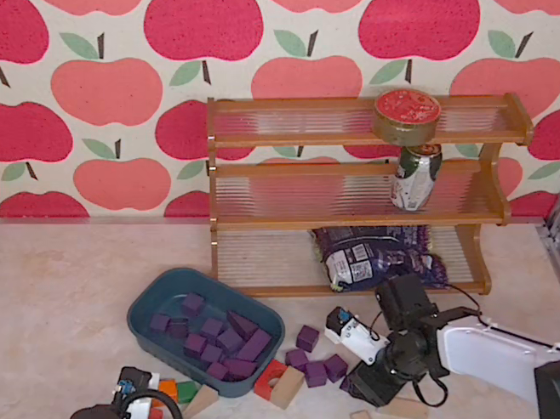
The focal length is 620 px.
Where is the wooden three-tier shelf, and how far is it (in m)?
(307, 195), 1.216 m
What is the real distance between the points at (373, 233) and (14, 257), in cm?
67.3
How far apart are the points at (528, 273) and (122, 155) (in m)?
0.783
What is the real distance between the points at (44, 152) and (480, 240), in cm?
81.5
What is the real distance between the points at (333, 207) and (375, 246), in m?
0.191
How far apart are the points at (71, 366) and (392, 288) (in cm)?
53.2
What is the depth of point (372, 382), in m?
0.889
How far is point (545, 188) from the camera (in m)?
1.213
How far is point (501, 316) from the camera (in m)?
1.092
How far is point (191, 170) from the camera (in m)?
1.192
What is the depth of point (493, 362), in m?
0.642
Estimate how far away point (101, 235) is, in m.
1.229
